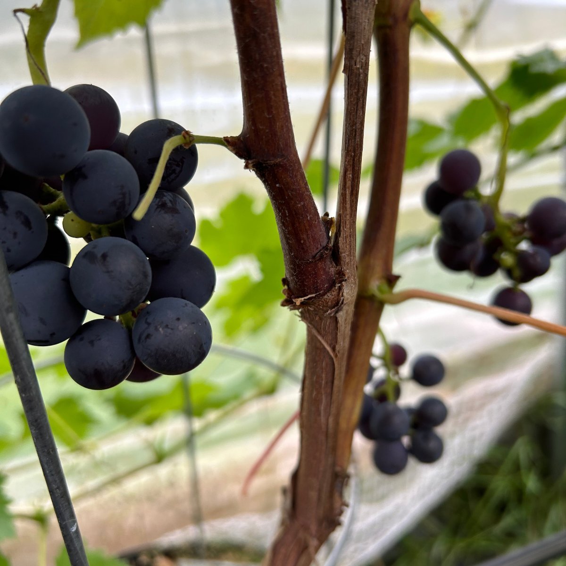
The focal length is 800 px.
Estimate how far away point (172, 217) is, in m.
0.217
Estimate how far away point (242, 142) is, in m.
0.209
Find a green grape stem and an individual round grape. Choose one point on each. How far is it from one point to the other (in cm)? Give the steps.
Green grape stem: at (162, 163), depth ≈ 20.1 cm
Individual round grape: at (46, 303), depth ≈ 21.1 cm
Gap in the image plane ≈ 4.8 cm
Depth gap = 21.1 − 20.1 = 1.0 cm
Distance = √(gap in the image plane² + depth gap²) = √(4.8² + 1.0²) = 4.9 cm
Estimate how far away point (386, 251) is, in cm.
28.9
